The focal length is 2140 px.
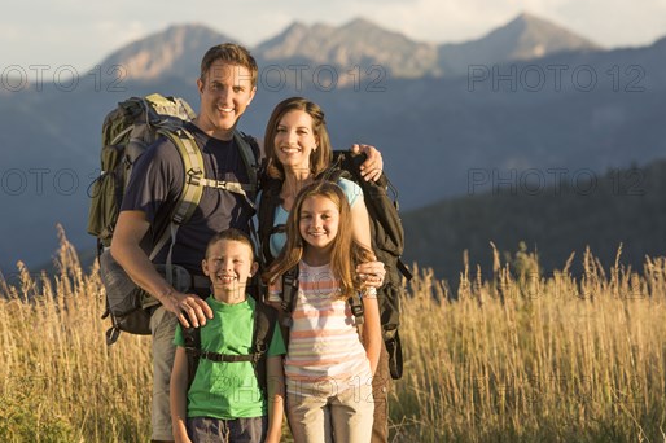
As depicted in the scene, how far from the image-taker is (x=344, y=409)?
8134mm

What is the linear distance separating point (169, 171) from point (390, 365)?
1642mm

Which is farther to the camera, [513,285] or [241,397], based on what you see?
[513,285]

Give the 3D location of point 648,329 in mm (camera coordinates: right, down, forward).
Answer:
(2248, 771, 15257)

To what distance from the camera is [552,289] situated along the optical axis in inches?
730

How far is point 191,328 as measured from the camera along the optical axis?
25.4ft

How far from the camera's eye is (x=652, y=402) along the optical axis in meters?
12.8

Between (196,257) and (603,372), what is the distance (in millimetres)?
5675

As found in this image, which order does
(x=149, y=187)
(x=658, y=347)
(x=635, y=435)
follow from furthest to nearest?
(x=658, y=347)
(x=635, y=435)
(x=149, y=187)

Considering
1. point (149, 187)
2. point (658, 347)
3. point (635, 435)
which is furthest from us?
point (658, 347)

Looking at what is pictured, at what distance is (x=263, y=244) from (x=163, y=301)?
31.0 inches

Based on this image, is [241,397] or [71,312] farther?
[71,312]

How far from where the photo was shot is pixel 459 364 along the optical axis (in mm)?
14009

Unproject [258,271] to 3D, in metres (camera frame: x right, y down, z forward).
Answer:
(-0.28, 0.19, 8.18)

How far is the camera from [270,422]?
7928mm

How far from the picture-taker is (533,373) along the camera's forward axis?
13.8m

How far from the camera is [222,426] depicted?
783 centimetres

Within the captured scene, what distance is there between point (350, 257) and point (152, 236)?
2.46 ft

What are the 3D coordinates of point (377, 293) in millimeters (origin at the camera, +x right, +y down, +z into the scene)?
(175, 281, 8383)

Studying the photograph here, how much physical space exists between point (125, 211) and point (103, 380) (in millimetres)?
5104

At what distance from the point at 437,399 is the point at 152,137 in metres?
5.89

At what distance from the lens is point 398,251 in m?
8.50
